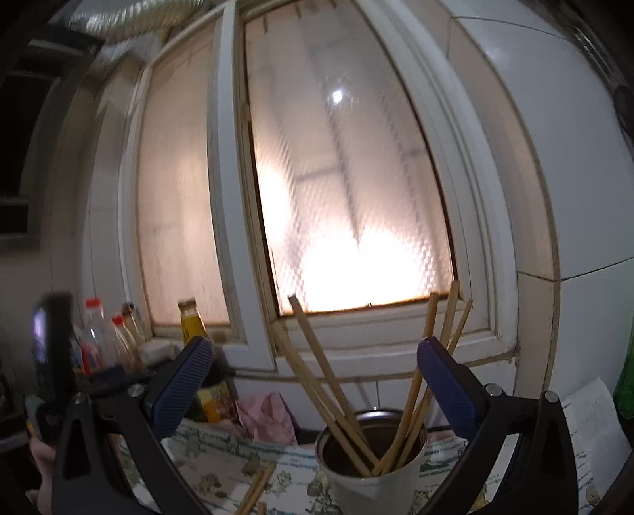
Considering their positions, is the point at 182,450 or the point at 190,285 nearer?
the point at 182,450

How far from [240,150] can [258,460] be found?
0.46 m

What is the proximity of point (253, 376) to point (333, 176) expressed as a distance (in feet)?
1.15

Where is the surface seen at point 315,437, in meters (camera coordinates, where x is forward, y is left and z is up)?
(0.296, 0.001, -0.254)

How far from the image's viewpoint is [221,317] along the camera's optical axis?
42.2 centimetres

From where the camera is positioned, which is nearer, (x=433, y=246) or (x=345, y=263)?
(x=433, y=246)

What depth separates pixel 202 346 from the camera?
0.309ft

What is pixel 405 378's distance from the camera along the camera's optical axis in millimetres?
274

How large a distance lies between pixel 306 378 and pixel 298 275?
243mm

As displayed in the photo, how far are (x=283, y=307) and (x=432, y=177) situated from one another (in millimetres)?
335

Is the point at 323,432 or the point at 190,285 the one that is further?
the point at 190,285

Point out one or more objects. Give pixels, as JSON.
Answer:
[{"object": "patterned cloth", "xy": [222, 468]}, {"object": "white cup", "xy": [373, 475]}]

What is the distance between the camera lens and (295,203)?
1.330 feet

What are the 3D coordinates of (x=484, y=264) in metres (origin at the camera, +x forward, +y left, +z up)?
(0.285, -0.240, 0.003)

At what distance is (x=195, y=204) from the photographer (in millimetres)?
413

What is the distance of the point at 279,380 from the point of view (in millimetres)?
338

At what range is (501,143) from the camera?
188mm

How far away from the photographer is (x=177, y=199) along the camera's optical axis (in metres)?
0.43
